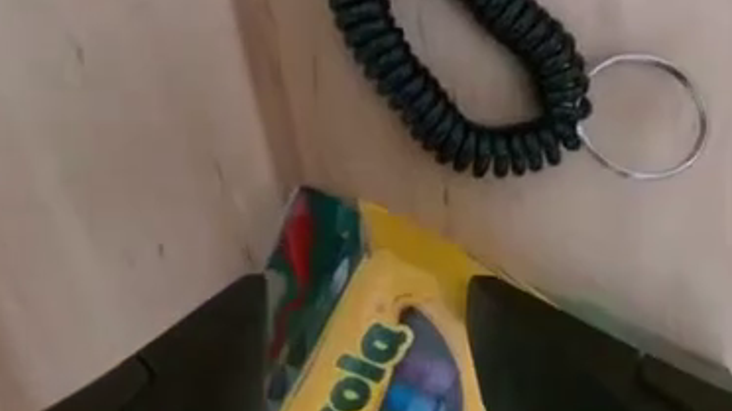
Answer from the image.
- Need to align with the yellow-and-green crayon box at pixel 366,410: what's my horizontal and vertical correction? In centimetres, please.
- Left: 0.1 cm, down: 1.9 cm.
